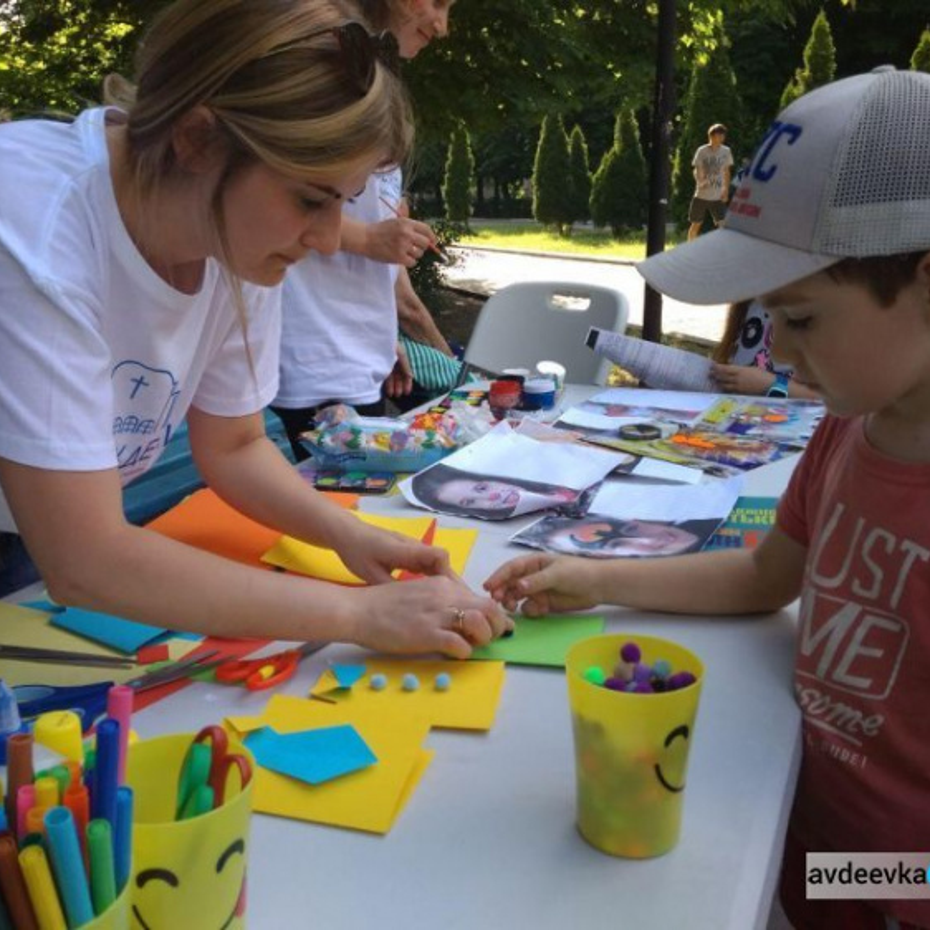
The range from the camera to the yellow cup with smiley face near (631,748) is 86.0 cm.
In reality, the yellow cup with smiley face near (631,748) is 6.8 cm wide.
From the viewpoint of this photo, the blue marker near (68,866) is 68.4 cm away.
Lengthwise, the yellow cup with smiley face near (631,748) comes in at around 13.1 cm.
